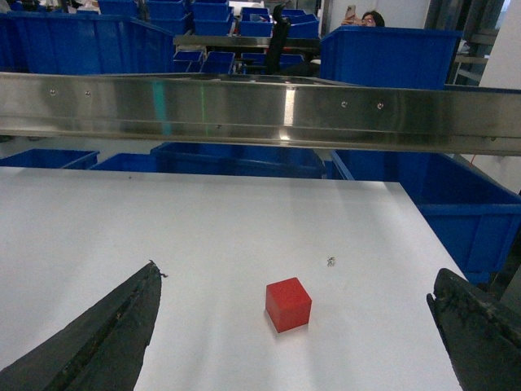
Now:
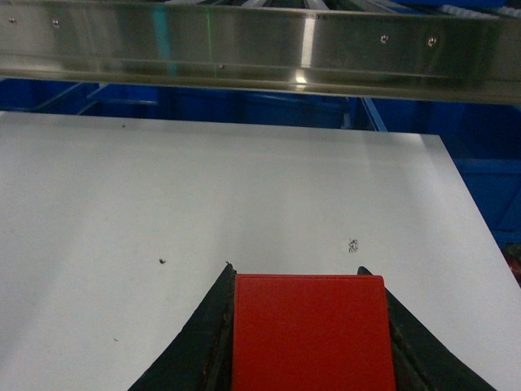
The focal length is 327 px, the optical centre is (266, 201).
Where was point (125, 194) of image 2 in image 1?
[132, 227]
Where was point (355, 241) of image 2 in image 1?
[332, 258]
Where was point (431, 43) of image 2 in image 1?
[379, 107]
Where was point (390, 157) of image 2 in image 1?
[359, 198]
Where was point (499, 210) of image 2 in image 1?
[463, 252]
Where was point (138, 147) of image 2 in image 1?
[143, 193]
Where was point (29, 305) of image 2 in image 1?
[45, 312]
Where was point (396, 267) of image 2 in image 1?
[368, 276]
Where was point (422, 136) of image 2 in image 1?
[385, 183]
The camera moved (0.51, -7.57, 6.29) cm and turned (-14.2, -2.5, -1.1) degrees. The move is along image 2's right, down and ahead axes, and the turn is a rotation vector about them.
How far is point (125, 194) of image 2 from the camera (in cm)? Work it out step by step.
Same point in image 1: (132, 227)
Lens distortion: small
With the camera's turn undone = (132, 227) rotated by (14.2, 2.5, 1.1) degrees = (147, 143)
Disparity in y = 143 - 194 = -51 px
Pixels from centre = 143 - 201 = -58 px
Depth = (focal length × move down - pixels from centre × move ahead) / disparity = (327 × (-7.57) - (-58) × 6.29) / (-51) = (-2475.39 - (-364.82)) / (-51) = -2110.57 / (-51) = 41.4 cm
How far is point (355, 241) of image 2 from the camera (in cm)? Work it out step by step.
Same point in image 1: (332, 258)
Lens distortion: small
With the camera's turn undone = (332, 258) rotated by (14.2, 2.5, 1.1) degrees = (346, 178)
Disparity in y = 178 - 241 = -63 px
Pixels from centre = 178 - 201 = -23 px
Depth = (focal length × move down - pixels from centre × move ahead) / disparity = (327 × (-7.57) - (-23) × 6.29) / (-63) = (-2475.39 - (-144.67)) / (-63) = -2330.72 / (-63) = 37.0 cm
